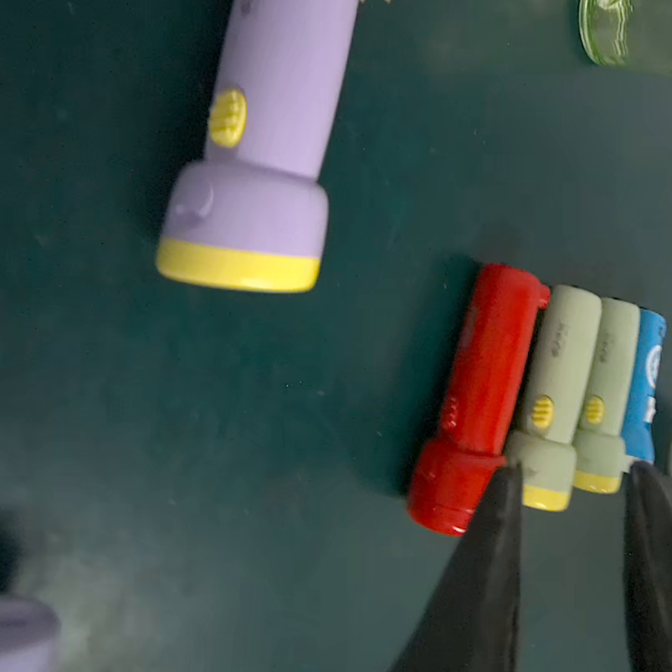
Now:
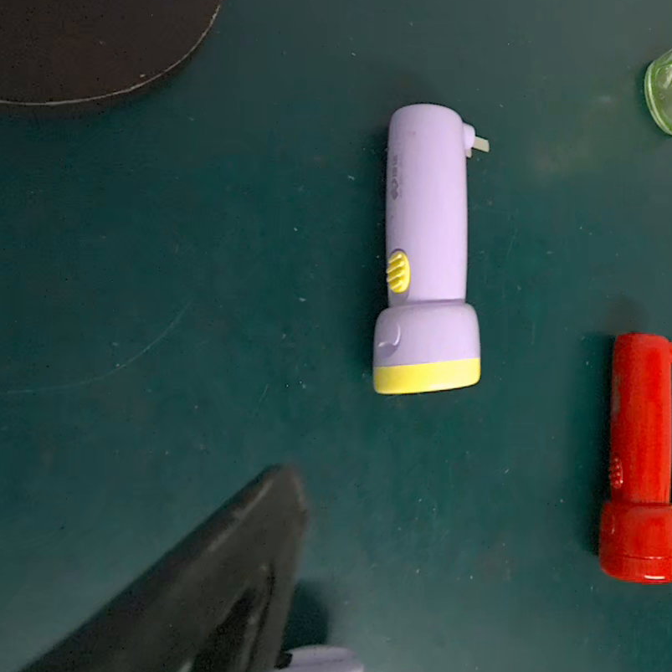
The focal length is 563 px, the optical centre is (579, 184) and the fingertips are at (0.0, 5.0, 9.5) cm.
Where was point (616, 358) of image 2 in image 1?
[479, 289]
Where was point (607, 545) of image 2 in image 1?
[420, 489]
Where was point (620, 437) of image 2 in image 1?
[462, 374]
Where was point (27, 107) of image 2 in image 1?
out of view
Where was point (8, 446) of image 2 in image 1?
out of view
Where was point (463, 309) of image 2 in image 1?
[311, 190]
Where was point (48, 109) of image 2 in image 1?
out of view
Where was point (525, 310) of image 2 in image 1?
[387, 211]
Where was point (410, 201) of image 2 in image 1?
[267, 25]
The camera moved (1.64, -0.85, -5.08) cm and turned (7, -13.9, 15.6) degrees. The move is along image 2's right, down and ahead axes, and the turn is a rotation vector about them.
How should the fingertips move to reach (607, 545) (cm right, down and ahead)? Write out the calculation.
Match in image 1: (420, 489)
Lens distortion: small, but non-square pixels can throw off triangulation
Estimated depth ≈ 30.5 cm
Right of the camera ≈ 1.5 cm
Down from the camera ≈ 18.3 cm
Offset = (right, down, depth) - fingertips = (1.5, 18.3, 30.5) - (0.0, 5.0, 9.5) = (1.5, 13.3, 21.0) cm
If I closed now, would that point be between the fingertips? no
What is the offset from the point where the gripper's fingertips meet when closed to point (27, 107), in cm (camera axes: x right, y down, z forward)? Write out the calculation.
Match in image 1: out of view, so can't triangulate
Estimated depth ≈ 18.0 cm
Right of the camera ≈ -17.8 cm
Down from the camera ≈ -2.3 cm
Offset = (right, down, depth) - fingertips = (-17.8, -2.3, 18.0) - (0.0, 5.0, 9.5) = (-17.8, -7.3, 8.5) cm
If I closed now, would that point be between the fingertips? no
